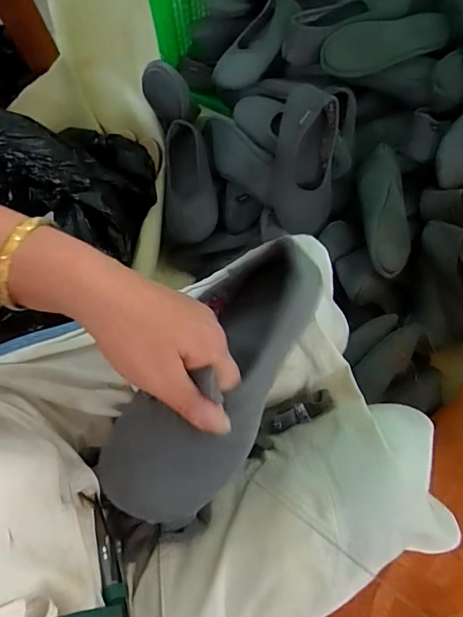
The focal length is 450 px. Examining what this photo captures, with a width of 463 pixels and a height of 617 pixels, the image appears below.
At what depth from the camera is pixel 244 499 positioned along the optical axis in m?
0.367

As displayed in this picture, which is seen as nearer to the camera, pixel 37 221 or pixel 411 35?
pixel 37 221

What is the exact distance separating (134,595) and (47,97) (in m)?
0.791

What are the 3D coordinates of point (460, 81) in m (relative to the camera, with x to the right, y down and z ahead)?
(0.395, -0.392, 0.778)

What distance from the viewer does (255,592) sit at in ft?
1.097

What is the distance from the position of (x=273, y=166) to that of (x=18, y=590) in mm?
709

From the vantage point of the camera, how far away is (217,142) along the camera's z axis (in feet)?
2.787

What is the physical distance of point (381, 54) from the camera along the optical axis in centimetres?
81.5

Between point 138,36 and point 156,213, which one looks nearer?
point 156,213

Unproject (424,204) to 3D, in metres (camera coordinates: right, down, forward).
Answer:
(0.346, -0.186, 0.805)

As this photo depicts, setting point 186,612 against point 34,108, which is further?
point 34,108

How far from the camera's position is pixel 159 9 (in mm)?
845

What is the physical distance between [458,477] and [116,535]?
1.464 feet

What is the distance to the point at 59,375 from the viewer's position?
15.43 inches

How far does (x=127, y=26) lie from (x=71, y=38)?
148 mm

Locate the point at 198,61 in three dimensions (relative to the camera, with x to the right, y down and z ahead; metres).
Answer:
(-0.069, -0.516, 0.938)

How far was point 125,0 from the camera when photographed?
1.157 meters

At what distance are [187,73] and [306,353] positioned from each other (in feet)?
2.438

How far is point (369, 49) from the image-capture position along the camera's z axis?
2.669 feet

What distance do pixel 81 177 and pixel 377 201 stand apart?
0.470 metres

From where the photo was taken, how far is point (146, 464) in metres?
0.291

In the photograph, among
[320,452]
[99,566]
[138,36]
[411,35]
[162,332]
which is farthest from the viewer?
[138,36]

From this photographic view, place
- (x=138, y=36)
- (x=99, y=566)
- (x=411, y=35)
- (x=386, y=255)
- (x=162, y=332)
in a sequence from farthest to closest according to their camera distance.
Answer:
(x=138, y=36) > (x=411, y=35) > (x=386, y=255) > (x=99, y=566) > (x=162, y=332)
